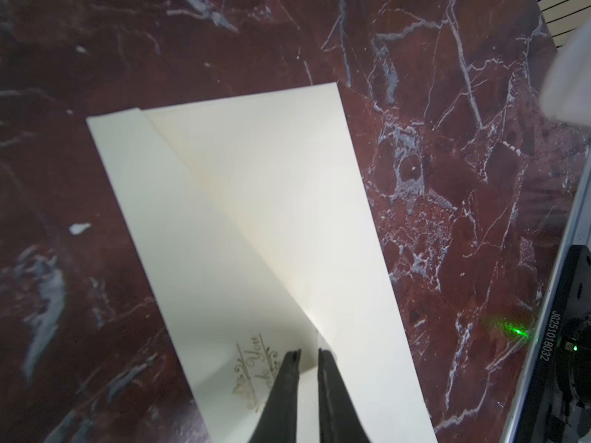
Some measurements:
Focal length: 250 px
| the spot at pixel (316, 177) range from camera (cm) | 12.9 |
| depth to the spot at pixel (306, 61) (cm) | 12.9 |
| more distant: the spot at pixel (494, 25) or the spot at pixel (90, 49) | spot at pixel (494, 25) |
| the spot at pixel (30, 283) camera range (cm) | 8.6 |
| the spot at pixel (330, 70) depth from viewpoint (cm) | 13.5 |
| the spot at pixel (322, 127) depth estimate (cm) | 13.2 |
